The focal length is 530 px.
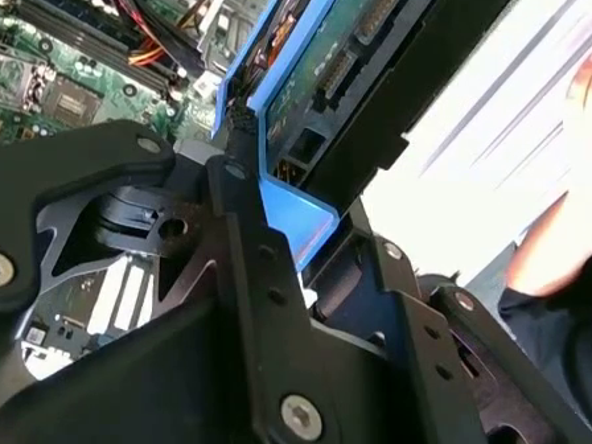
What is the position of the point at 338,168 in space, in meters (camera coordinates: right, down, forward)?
(0.010, -0.013, 0.129)

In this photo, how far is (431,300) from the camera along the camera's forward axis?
120 millimetres

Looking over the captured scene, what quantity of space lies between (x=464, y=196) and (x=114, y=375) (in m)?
0.510

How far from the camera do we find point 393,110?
0.120m

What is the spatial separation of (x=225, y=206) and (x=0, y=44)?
394 mm

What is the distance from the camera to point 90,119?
440mm

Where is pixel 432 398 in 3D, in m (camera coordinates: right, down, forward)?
(0.020, 0.026, 0.079)

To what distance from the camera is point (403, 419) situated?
0.080 m

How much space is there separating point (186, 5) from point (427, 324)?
37.5 cm

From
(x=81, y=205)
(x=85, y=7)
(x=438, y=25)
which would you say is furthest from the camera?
(x=85, y=7)

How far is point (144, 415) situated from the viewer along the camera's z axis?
0.060 meters

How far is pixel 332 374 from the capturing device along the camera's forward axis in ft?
0.270

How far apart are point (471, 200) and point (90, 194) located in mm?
496

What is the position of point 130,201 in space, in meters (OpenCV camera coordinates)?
(-0.033, -0.004, 0.101)

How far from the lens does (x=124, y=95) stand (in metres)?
0.433

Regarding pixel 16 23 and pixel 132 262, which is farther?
pixel 132 262

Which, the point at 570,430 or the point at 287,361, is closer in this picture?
the point at 287,361

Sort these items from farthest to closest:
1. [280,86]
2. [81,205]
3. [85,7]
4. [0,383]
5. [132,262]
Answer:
[132,262]
[85,7]
[280,86]
[81,205]
[0,383]

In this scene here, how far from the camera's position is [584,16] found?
17.44 inches

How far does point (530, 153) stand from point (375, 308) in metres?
0.461

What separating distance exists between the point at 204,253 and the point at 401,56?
2.38 inches

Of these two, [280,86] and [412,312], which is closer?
[412,312]

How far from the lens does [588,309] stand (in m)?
0.629
